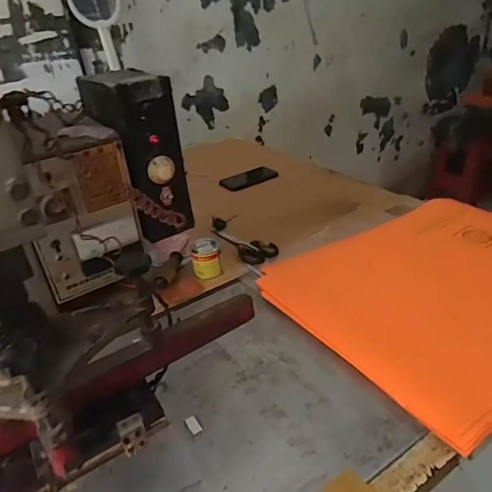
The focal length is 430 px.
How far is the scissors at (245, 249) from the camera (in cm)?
89.5
